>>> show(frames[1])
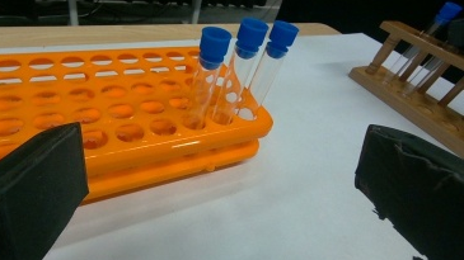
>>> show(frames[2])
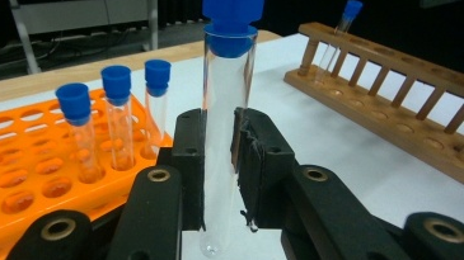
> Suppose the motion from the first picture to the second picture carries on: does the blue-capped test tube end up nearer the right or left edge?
left
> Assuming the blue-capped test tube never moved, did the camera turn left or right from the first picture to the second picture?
right
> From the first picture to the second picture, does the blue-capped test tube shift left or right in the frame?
left
